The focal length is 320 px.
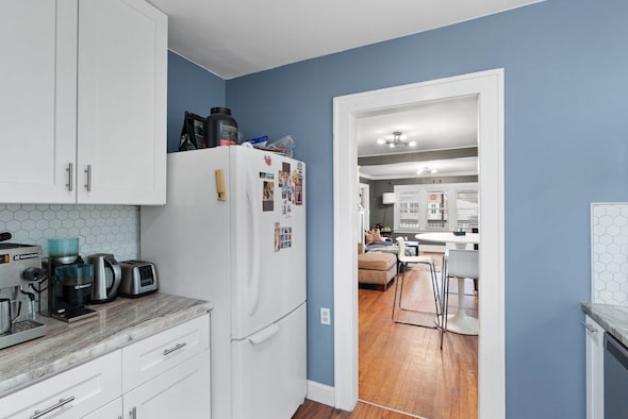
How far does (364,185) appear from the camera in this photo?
9.56m

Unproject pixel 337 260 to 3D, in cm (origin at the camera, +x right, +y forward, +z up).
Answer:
(16, 217, -34)

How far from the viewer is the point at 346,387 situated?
7.00 feet

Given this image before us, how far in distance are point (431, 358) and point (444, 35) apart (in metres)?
2.55

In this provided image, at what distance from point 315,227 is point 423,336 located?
6.57 feet

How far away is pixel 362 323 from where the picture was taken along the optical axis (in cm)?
376

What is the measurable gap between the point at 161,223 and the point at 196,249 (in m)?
0.29

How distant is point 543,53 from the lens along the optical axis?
5.60 feet

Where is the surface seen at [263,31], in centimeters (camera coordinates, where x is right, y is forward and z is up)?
(-30, 192, 105)

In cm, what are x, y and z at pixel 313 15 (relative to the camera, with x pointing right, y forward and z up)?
(0, 178, 106)

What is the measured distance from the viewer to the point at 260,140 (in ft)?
6.47

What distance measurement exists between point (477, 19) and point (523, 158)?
0.82 meters

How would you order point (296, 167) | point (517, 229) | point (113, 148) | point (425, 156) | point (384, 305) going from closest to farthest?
point (113, 148)
point (517, 229)
point (296, 167)
point (384, 305)
point (425, 156)

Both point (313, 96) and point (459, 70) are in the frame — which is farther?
point (313, 96)

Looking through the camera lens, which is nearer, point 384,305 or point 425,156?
point 384,305

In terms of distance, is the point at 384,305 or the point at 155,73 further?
the point at 384,305

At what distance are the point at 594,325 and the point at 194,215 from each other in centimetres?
197

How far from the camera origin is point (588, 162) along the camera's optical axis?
163 centimetres

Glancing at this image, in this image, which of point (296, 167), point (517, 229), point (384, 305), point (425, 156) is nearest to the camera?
point (517, 229)

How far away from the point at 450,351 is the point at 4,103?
3.48 m

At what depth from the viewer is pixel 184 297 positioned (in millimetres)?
1690

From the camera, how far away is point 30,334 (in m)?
1.10

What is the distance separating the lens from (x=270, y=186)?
1.81 m
